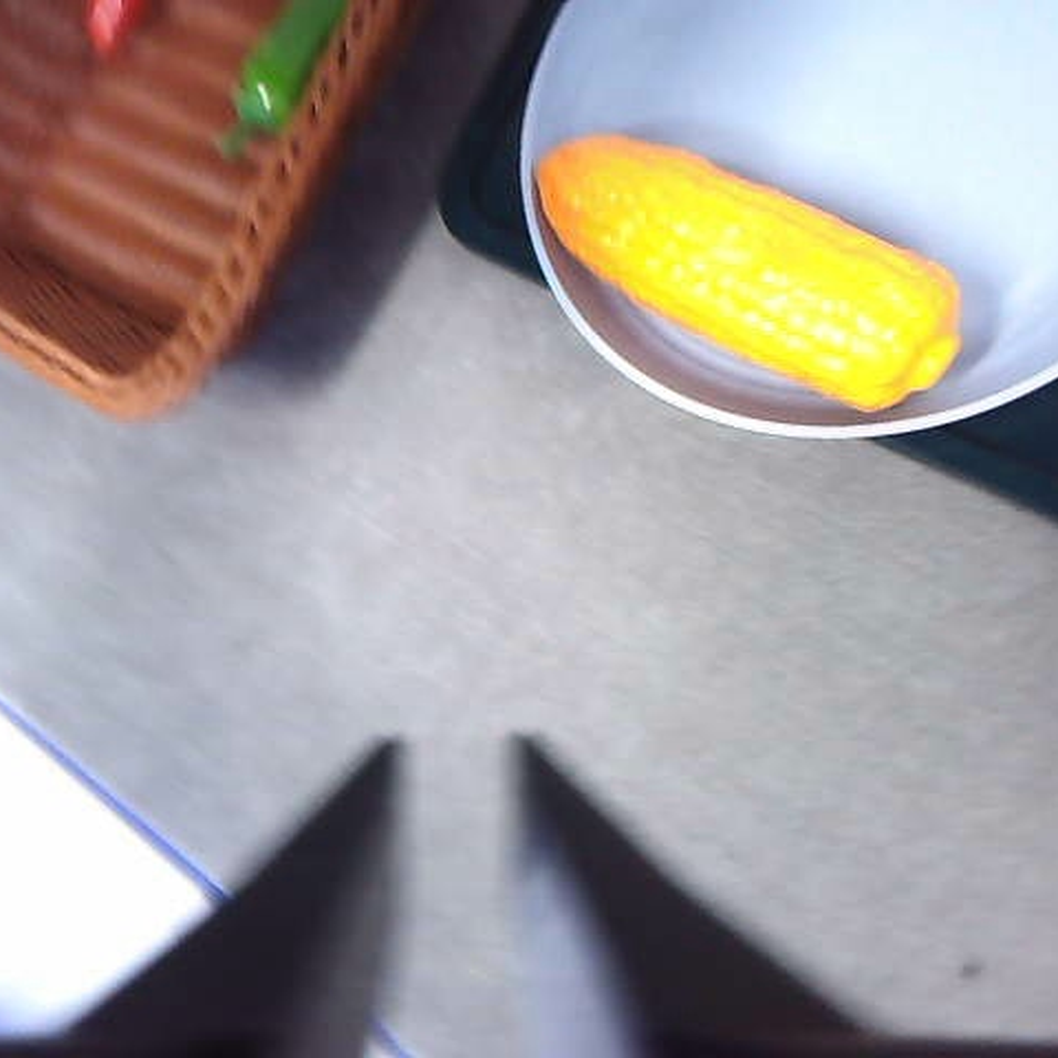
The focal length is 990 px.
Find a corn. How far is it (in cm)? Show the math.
Pixel: (757, 267)
Opposite edges: (539, 173), (951, 363)
Apparent size = sqrt((951 - 539)^2 + (363 - 173)^2) = 454 px
Actual size: about 13.7 cm
Depth = focal length * actual size / apparent size = 990 * 13.7 / 454 = 29.9 cm
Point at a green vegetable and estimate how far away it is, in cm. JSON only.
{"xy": [285, 56], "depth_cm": 35.6}
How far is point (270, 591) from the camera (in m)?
0.380
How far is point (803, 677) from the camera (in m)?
0.309
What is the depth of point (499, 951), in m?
0.332
